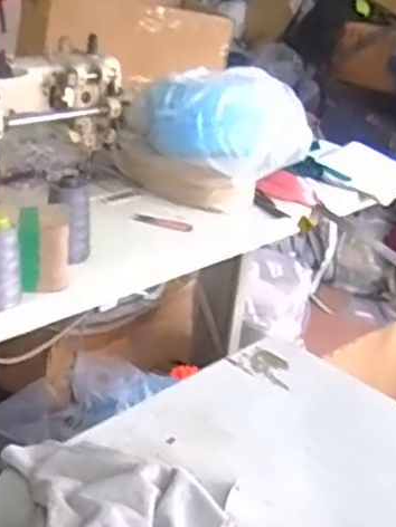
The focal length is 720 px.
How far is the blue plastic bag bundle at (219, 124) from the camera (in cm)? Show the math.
Edge pixels: (136, 95), (309, 151)
Physical size ≈ 29.8 cm
Size in pixels = √((309 - 136)² + (151 - 95)²) = 182 px
Depth = focal length × physical size / size in pixels = 720 × 29.8 / 182 = 117.9 cm
